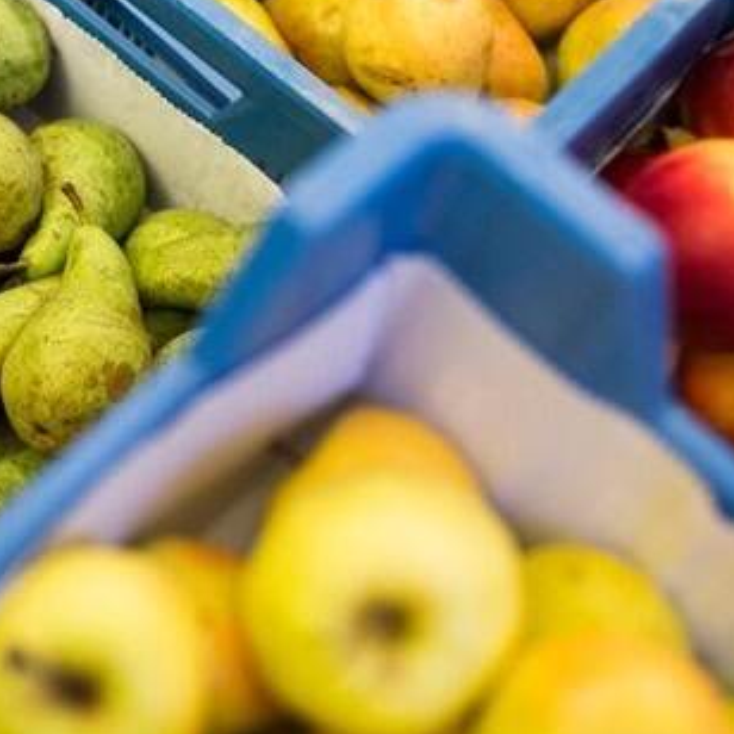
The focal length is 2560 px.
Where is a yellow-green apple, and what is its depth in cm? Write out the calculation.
Location: (382, 604)
Edge pixels: (256, 654), (518, 549)
Size in pixels = √((518 − 256)² + (654 − 549)²) = 282 px
Actual size ≈ 6.5 cm
Depth = focal length × actual size ÷ size in pixels = 2560 × 6.5 ÷ 282 = 59.0 cm
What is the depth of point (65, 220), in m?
0.903
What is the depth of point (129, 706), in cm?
58.0
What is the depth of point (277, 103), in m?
0.887
